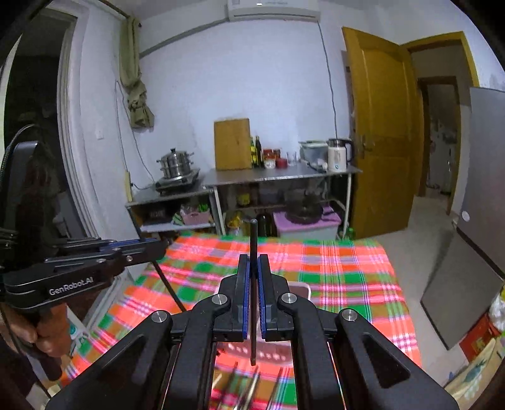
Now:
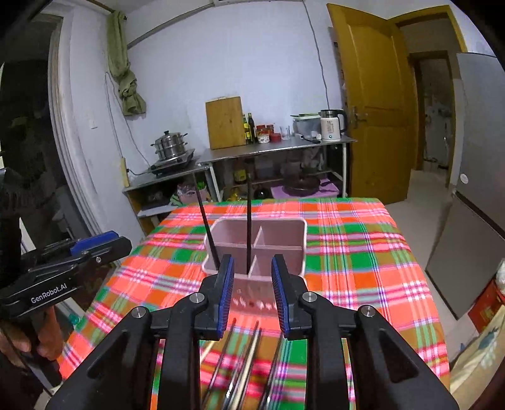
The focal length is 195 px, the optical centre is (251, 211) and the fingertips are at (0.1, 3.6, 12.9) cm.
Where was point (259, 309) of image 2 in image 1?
[259, 356]
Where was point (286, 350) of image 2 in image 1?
[281, 391]
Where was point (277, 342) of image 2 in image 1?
[273, 386]
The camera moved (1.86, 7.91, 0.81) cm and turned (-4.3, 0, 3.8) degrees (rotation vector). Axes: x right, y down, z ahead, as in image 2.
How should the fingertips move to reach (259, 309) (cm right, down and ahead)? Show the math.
Match in image 1: (259, 356)
Lens distortion: too large to triangulate
Estimated depth ≈ 29.2 cm
Right of the camera ≈ 1.4 cm
Down from the camera ≈ 16.1 cm
Offset = (right, down, depth) - fingertips = (1.4, 16.1, 29.2) - (0.1, 3.6, 12.9) = (1.3, 12.5, 16.3) cm
If I closed now, would that point be between the fingertips? no
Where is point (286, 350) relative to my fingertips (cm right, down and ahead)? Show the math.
Match in image 1: (281, 391)
Lens distortion: too large to triangulate
Estimated depth ≈ 23.5 cm
Right of the camera ≈ 5.2 cm
Down from the camera ≈ 20.9 cm
Offset = (right, down, depth) - fingertips = (5.2, 20.9, 23.5) - (0.1, 3.6, 12.9) = (5.1, 17.3, 10.6) cm
If I closed now, would that point be between the fingertips? no
